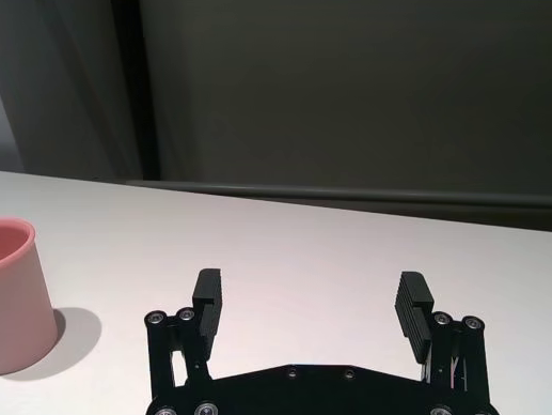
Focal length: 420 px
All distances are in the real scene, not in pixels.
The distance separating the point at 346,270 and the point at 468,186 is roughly 0.628 m.
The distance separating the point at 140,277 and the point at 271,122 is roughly 0.613 m.
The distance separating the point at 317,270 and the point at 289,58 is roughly 0.577 m.
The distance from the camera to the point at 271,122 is 0.916 m.
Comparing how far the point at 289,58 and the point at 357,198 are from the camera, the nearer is the point at 357,198.
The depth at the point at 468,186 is 0.898 m.
